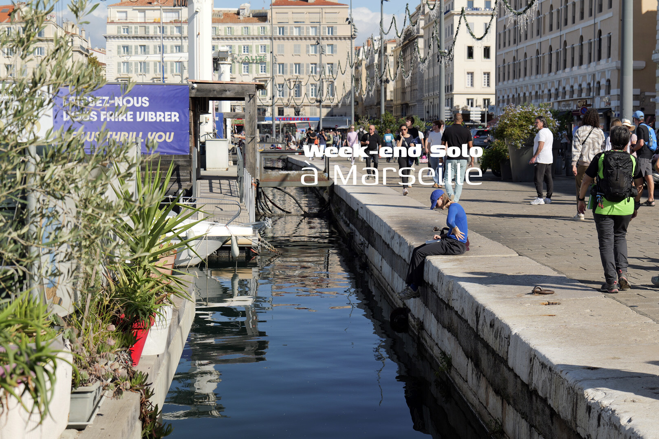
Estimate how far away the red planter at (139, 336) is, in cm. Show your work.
Edge pixels: (135, 320), (135, 366)
Actual size: about 33.2 cm
Size in the image = 366 - 320 = 46 px
Focal length: about 870 px
Depth = focal length * actual size / size in the image = 870 * 33.2 / 46 = 627.9 cm
